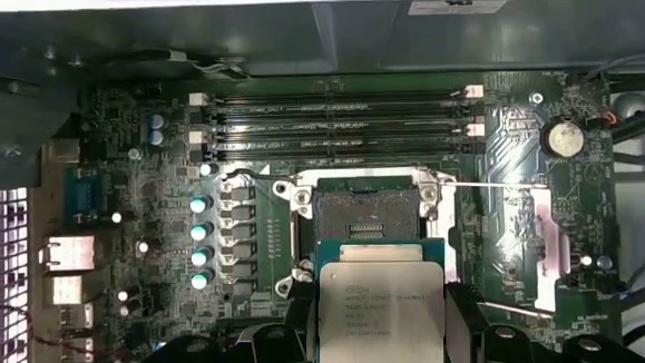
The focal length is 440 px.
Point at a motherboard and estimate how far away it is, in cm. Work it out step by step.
Position in the image: (206, 188)
Endpoints: (55, 240), (614, 204)
Apparent span = √((614 − 55)² + (240 − 204)²) = 560 px
True span ≈ 30.2 cm
Depth = focal length × true span / apparent span = 440 × 30.2 / 560 = 23.7 cm
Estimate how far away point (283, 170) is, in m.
0.250
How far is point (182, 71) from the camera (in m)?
0.236
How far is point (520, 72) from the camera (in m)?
0.254
